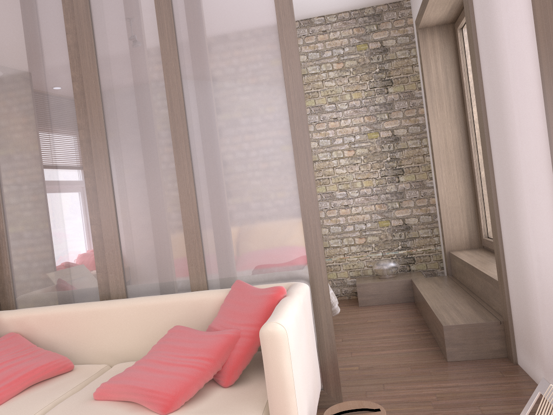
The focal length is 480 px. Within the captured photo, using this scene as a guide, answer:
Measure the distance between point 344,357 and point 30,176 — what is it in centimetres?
248

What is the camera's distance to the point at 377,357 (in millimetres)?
3402

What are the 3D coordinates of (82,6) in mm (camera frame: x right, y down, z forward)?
(-1185, -1228, 2923)

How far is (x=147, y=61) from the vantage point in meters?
2.88

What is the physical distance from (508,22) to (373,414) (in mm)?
2021

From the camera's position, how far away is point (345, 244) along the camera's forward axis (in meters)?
5.47

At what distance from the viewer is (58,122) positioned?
119 inches

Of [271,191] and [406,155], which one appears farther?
[406,155]

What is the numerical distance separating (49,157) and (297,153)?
1.60m

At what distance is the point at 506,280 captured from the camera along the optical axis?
2973mm

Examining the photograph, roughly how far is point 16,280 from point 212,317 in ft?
4.82

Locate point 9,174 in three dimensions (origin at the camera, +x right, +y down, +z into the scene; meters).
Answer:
(-1.72, -0.21, 3.09)

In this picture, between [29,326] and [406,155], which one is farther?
[406,155]

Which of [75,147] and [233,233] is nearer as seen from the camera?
[233,233]

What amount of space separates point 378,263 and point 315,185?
2737mm

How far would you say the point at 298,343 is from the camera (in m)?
1.90

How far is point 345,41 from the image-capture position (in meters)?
5.41

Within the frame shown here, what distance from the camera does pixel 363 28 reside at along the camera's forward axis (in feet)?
17.6

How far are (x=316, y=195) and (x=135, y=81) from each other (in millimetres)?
1300

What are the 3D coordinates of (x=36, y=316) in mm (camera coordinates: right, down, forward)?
(-1347, 612, 2693)

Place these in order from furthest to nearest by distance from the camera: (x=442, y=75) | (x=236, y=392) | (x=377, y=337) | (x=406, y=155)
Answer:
1. (x=406, y=155)
2. (x=442, y=75)
3. (x=377, y=337)
4. (x=236, y=392)

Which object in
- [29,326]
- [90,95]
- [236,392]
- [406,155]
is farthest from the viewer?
[406,155]

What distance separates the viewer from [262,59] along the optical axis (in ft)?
8.90
